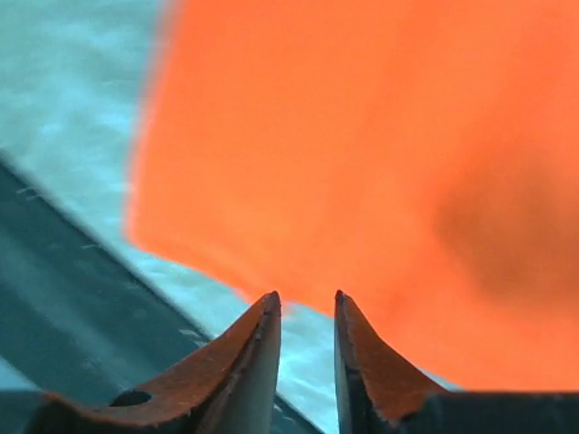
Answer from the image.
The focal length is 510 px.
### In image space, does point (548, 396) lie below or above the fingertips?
Below

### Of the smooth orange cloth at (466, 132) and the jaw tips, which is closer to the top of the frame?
The smooth orange cloth at (466, 132)

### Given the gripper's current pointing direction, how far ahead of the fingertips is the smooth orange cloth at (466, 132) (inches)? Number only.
3.7

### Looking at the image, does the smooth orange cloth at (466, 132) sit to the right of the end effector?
Yes

